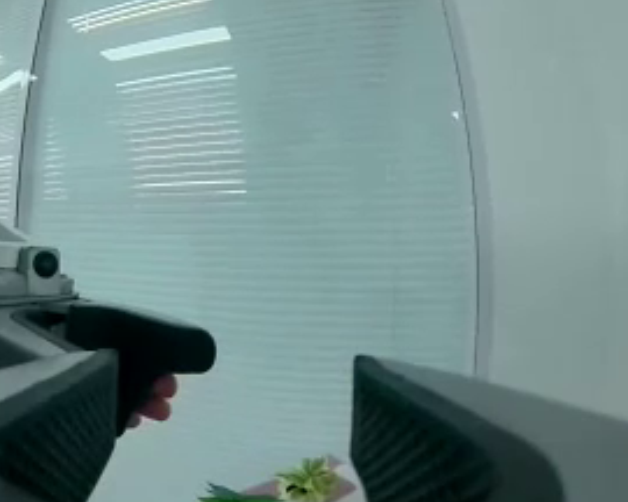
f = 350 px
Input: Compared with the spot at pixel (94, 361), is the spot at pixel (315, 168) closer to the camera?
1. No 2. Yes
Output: 1. No
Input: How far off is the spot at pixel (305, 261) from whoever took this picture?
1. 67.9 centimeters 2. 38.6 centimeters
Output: 1. 67.9 centimeters
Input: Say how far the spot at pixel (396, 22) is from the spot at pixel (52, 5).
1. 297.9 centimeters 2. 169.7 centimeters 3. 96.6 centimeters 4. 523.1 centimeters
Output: 3. 96.6 centimeters
